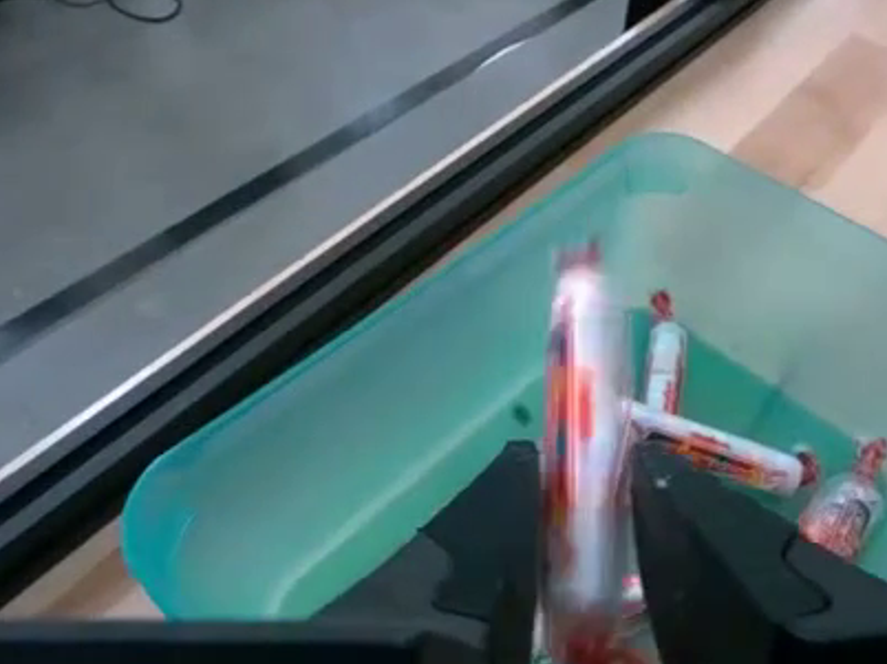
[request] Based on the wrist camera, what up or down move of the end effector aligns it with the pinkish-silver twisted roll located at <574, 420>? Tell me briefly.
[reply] Offset is 0.9 cm up.
